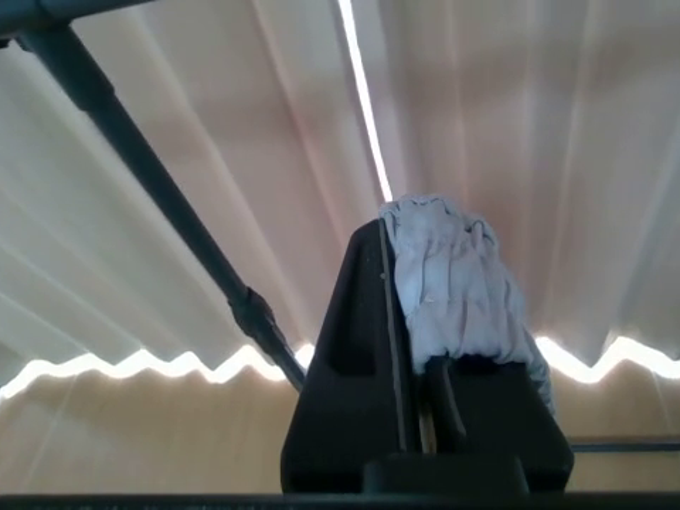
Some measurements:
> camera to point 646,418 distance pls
The camera is 102.2 centimeters from point 646,418.
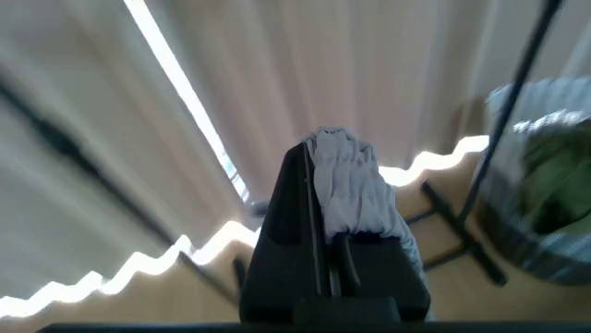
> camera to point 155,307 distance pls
The camera is 106.0 centimeters from point 155,307.
